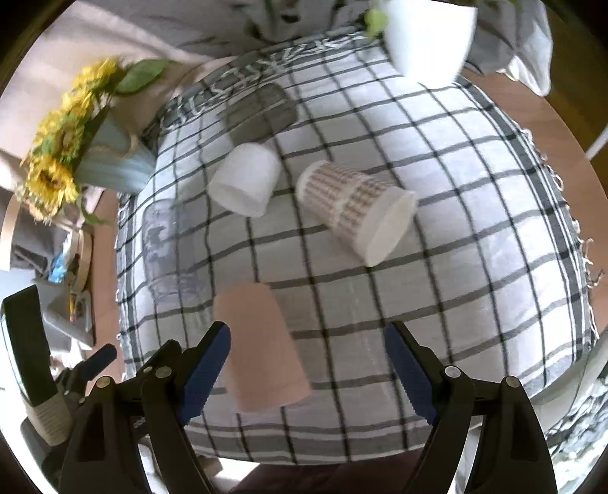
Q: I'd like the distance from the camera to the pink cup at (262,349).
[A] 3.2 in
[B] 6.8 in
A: [B]
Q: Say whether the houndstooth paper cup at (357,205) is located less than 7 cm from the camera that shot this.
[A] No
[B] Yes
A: [A]
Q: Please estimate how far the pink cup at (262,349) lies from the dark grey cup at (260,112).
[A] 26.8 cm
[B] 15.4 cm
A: [A]
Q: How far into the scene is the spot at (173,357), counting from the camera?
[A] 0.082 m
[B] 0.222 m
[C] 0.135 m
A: [C]
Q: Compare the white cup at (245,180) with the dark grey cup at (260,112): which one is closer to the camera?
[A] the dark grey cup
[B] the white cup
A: [B]
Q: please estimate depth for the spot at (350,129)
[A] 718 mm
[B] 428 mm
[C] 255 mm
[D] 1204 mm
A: [C]
